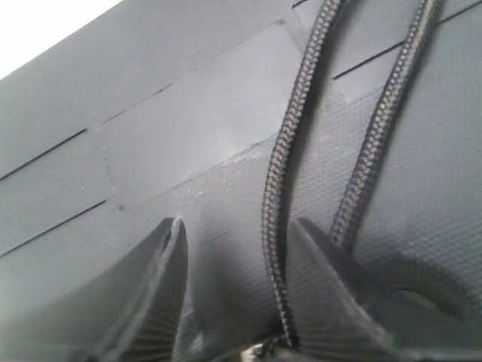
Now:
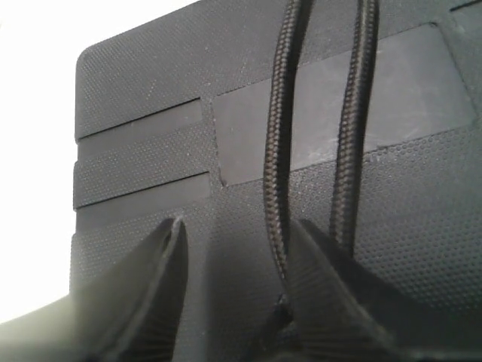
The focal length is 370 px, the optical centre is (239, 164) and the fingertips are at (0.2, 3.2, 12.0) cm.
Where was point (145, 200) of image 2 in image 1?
[48, 242]
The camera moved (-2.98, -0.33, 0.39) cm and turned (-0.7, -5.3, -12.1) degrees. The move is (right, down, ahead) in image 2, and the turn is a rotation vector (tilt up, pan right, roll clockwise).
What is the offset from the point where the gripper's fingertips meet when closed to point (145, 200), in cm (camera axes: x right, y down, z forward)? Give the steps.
In image 1: (48, 242)
Lens distortion: small
Without the rotation = (48, 242) rotated by (0.7, 5.3, 12.1) degrees = (79, 198)
Shift in x = 79 - 145 = -66 px
Pixels from centre = 79 - 239 = -160 px
Depth = (focal length × move right - pixels from centre × move ahead) / shift = (370 × (-2.98) - (-160) × 0.39) / (-66) = (-1102.6 - (-62.4)) / (-66) = -1040.2 / (-66) = 15.8 cm
Right of the camera = (x - centre x) × depth / focal length = (145 - 239) × 15.8 / 370 = -4.0 cm
Down from the camera = (y - centre y) × depth / focal length = (200 - 164) × 15.8 / 370 = 1.5 cm
From the fingertips = (right, down, depth) - fingertips = (-4.0, 1.5, 15.8) - (0.2, 3.2, 12.0) = (-4.2, -1.7, 3.8) cm
If I closed now, would that point be between the fingertips? no
